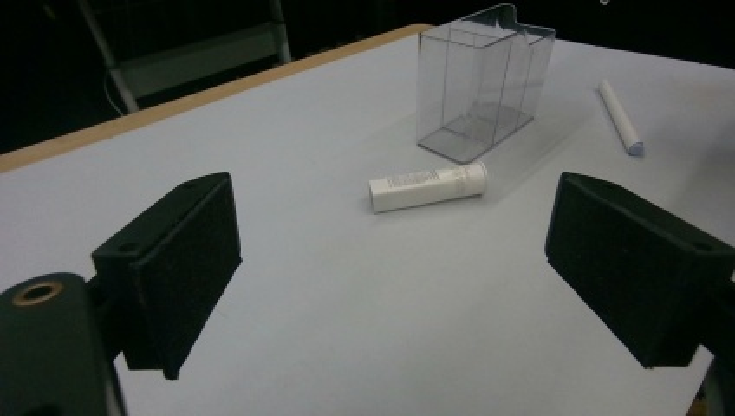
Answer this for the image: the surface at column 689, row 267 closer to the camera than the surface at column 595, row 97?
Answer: yes
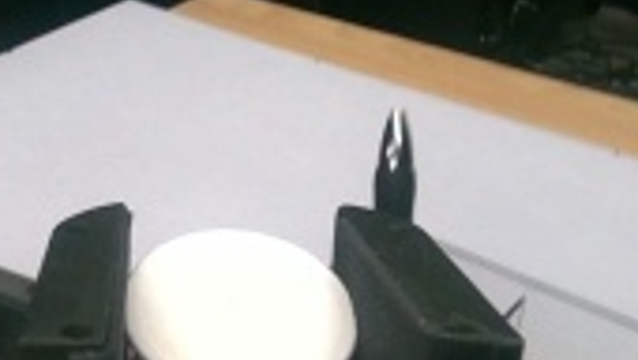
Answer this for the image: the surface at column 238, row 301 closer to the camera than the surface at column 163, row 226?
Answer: yes
